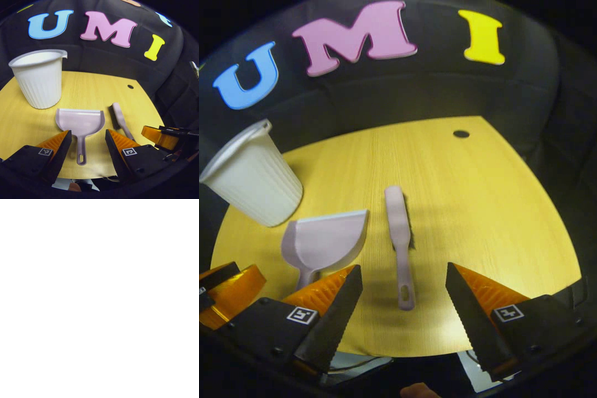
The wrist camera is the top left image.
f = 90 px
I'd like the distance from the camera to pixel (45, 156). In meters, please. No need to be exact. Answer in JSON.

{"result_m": 0.06}

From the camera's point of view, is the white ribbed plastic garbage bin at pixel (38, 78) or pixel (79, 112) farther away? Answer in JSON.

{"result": "pixel (79, 112)"}

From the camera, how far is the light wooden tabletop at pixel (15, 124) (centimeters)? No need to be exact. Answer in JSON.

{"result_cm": 25}

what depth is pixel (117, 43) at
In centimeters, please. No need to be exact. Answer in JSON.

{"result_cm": 49}

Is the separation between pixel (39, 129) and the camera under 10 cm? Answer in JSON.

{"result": false}

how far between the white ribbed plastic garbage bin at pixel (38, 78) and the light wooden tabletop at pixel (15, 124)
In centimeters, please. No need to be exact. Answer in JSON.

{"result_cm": 28}

